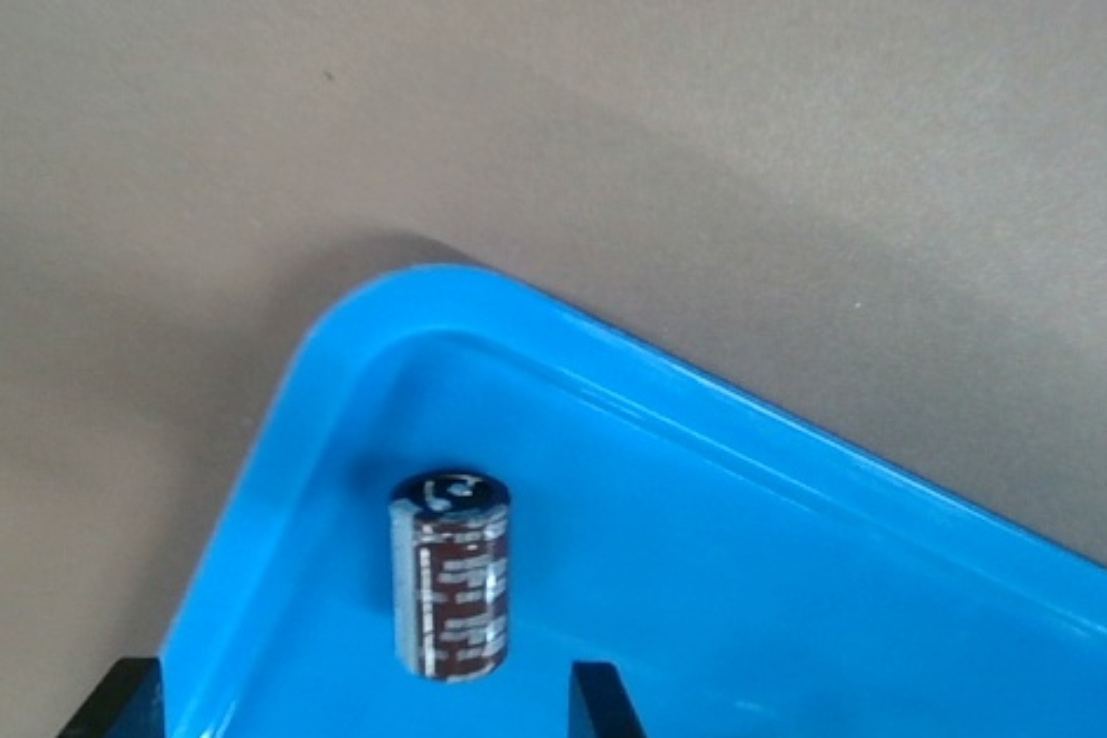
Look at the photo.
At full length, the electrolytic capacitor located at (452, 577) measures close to 52 millimeters.
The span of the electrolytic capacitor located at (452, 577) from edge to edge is 28 millimeters.
